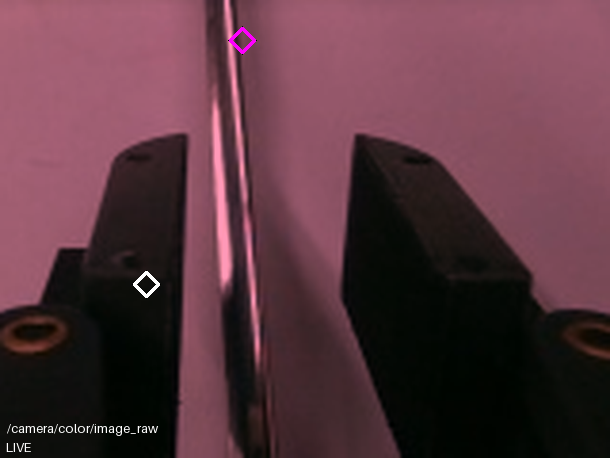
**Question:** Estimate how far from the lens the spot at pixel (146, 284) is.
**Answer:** about 71 mm

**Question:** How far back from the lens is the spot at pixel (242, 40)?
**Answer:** about 142 mm

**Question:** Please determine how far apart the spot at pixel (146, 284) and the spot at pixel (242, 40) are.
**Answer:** about 80 mm

